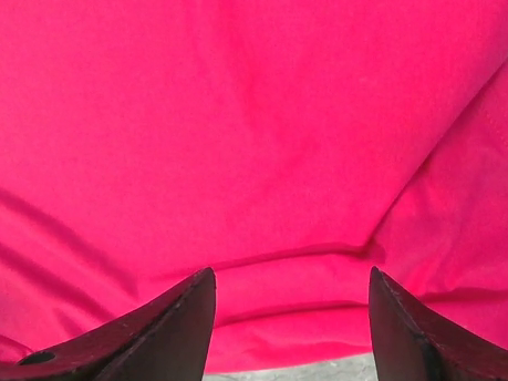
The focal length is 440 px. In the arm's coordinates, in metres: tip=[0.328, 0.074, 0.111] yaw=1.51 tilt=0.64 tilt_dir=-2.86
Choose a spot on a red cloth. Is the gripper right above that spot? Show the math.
Red cloth: at (292, 127)
Going straight down, the gripper lands at: (341, 211)
Offset right in the picture ≈ -0.027 m
Offset up in the picture ≈ 0.044 m
Picture right, in the arm's axes = (cos(yaw), sin(yaw)) = (cos(1.51), sin(1.51)) = (0.061, 0.998)
Picture up, in the arm's axes = (-sin(yaw), cos(yaw)) = (-0.998, 0.061)
Move = offset right · picture right + offset up · picture up = -0.027 · (0.061, 0.998) + 0.044 · (-0.998, 0.061) = (-0.046, -0.024) m
Target = tip + move = (0.328, 0.074) + (-0.046, -0.024) = (0.282, 0.050) m
Length of the move = √((-0.046)² + (-0.024)²) = 0.052 m
Lined up (within 0.02 m)? 0.052 ≥ 0.02, so no
